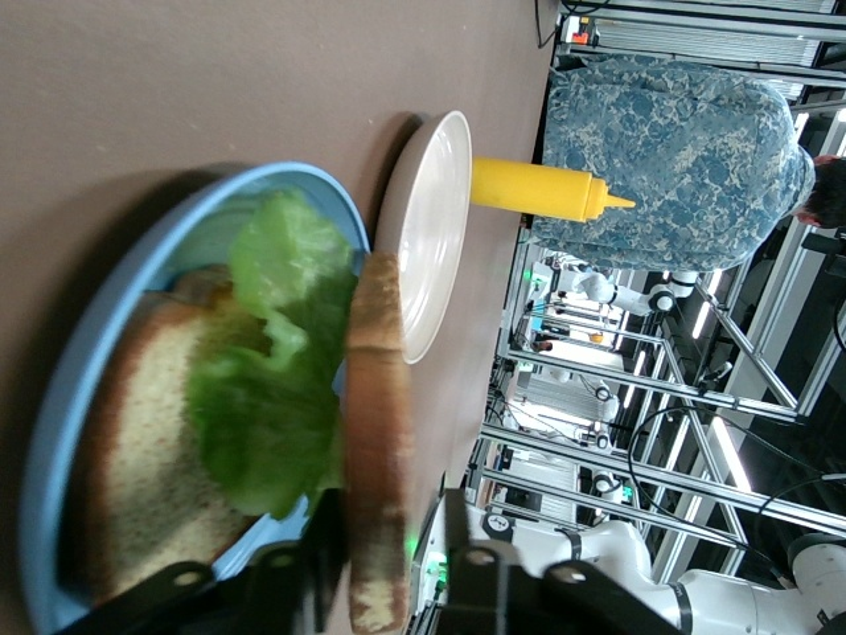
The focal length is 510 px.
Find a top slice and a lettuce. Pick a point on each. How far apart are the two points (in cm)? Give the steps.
Top slice: at (377, 449), depth: about 11.7 cm
Lettuce: at (270, 385), depth: about 17.8 cm
Offset across the image: about 4.4 cm
Depth offset = 17.8 - 11.7 = 6.1 cm
Straight-line distance = sqrt(offset across the image^2 + depth offset^2) = sqrt(4.4^2 + 6.1^2) = 7.5 cm
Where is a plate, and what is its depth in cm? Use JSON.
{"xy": [78, 396], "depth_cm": 11.9}
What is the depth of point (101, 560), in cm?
13.9
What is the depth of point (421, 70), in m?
0.367
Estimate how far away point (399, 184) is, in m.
0.328
